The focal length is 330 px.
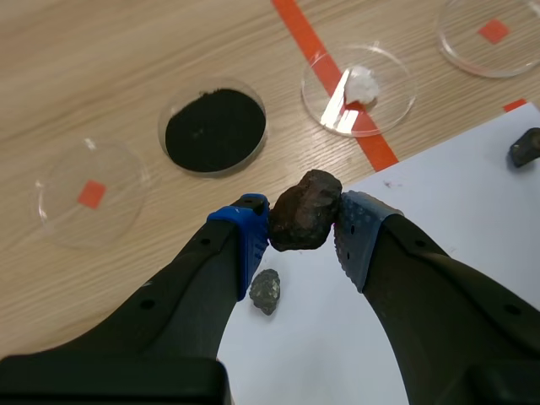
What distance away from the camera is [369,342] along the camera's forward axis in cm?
21.4

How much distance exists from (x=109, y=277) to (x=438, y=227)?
24.0cm

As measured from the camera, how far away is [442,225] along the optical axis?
0.766ft

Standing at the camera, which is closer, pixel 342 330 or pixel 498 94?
pixel 342 330

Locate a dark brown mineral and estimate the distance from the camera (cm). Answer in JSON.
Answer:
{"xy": [306, 212], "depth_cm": 13.8}

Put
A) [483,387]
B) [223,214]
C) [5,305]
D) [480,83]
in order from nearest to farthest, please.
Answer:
1. [483,387]
2. [223,214]
3. [5,305]
4. [480,83]

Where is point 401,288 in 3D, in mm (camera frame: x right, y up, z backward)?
(41, -26, -105)

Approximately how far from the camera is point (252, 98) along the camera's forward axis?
278 millimetres

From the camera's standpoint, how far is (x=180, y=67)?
0.974 feet

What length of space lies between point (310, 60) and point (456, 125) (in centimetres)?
13.1

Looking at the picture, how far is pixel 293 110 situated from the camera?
0.274 meters

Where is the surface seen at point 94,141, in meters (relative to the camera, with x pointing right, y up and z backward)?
(-0.151, 0.057, -0.280)

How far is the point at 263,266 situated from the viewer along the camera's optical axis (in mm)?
235

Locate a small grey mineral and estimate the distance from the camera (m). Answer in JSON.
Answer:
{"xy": [266, 290], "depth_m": 0.211}

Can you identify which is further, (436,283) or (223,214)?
(223,214)

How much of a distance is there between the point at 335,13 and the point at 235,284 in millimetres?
281

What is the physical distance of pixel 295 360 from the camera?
0.702 feet

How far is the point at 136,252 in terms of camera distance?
0.246 metres

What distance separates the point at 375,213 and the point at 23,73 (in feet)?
1.174

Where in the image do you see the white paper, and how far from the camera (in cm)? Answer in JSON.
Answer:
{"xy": [439, 212], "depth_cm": 23.7}
